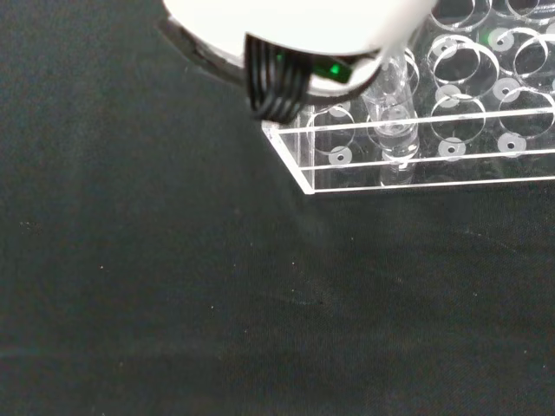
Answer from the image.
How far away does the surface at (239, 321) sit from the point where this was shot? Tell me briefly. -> The camera is 23.6 cm from the surface at (239, 321).
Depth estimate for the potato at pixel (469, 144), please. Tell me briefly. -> I don't see the potato anywhere in the frame.
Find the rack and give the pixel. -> (451, 139)
